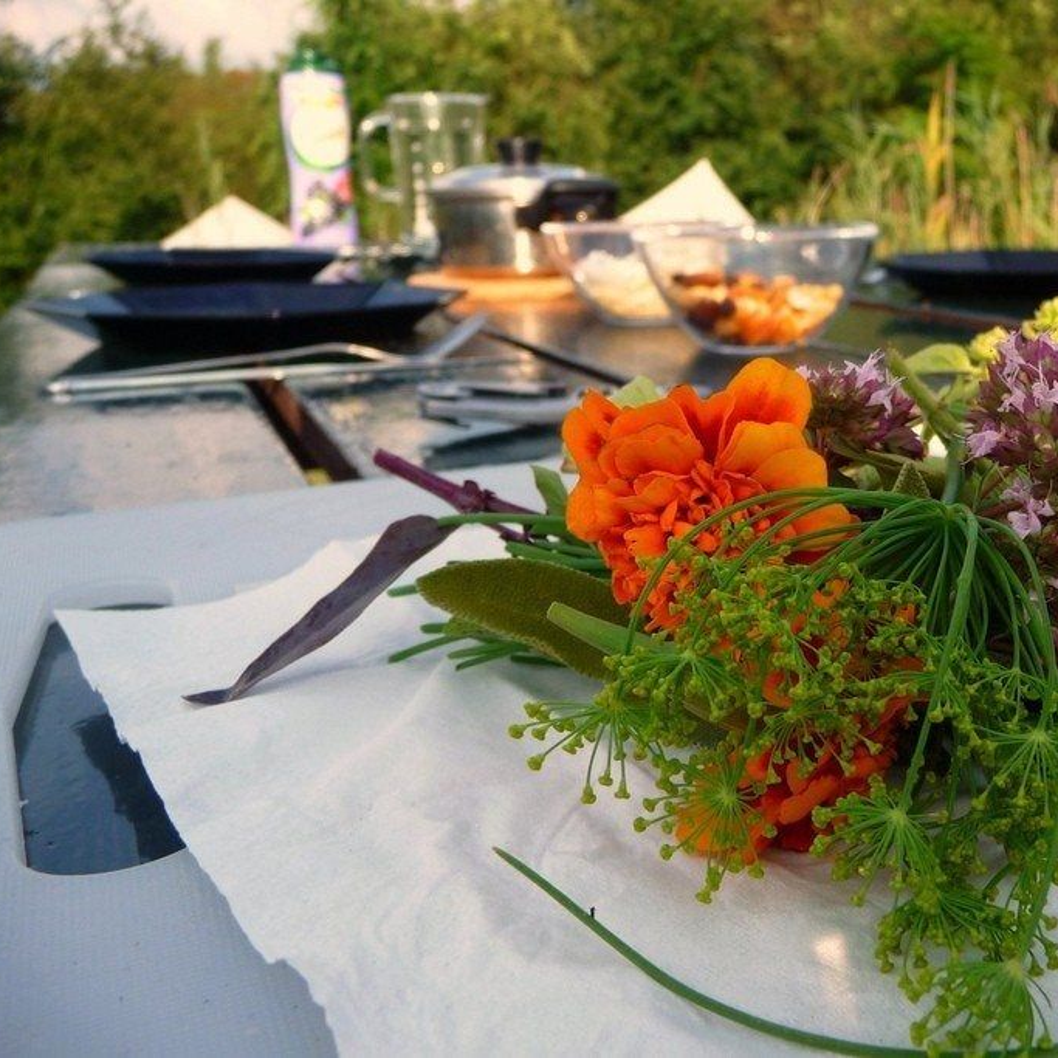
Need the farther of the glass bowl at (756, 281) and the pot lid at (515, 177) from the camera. The pot lid is further.
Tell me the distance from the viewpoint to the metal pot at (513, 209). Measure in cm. Somewhere near 177.8 centimetres.
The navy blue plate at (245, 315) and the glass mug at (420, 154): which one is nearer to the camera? Going with the navy blue plate.
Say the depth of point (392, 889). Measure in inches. Estimated at 30.3 inches.
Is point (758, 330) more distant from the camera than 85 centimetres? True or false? True
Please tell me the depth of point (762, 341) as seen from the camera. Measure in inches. It's roughly 52.1 inches from the lens.
